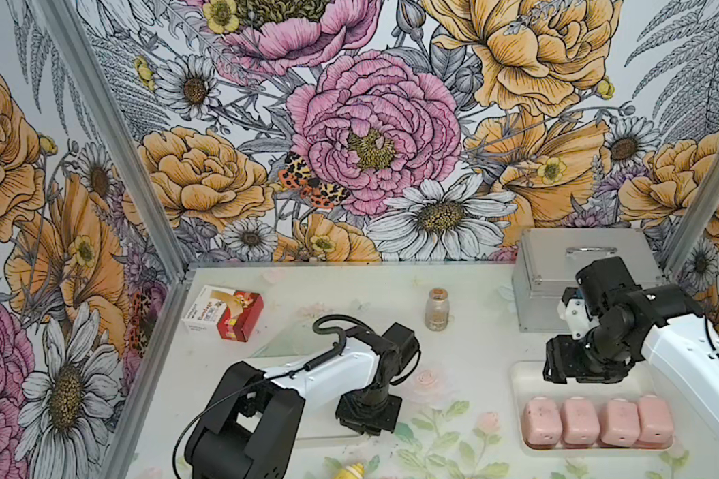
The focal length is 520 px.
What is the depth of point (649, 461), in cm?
92.8
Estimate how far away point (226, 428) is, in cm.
53.9
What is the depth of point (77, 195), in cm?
89.3
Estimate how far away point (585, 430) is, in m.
0.888
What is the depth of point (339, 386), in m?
0.645
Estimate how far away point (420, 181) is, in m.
1.098
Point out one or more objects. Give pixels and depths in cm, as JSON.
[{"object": "small clear glass bottle", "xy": [437, 302], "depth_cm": 105.5}]
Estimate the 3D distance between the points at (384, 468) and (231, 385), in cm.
45.6
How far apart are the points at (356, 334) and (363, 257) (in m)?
0.573
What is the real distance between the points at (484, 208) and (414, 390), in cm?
43.6
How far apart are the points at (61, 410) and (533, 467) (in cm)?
80.4
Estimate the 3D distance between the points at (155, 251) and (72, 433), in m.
0.455
